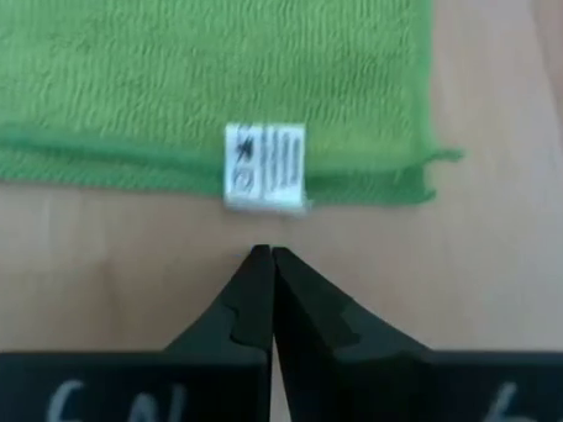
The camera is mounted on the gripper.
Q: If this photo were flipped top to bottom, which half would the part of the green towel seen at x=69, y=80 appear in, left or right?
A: left
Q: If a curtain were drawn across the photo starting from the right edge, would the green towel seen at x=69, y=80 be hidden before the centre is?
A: no
